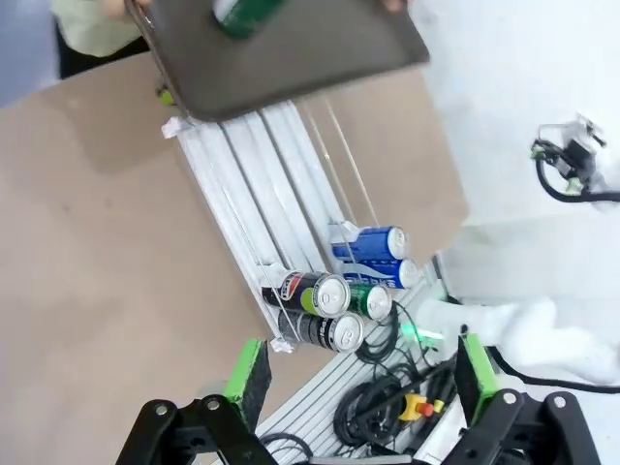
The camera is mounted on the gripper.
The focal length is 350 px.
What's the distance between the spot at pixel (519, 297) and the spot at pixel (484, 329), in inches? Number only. 51.5
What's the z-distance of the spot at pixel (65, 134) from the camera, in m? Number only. 0.367
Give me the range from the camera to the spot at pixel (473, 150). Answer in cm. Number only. 172.9
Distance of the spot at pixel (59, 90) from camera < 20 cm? nope
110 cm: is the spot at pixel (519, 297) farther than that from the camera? yep
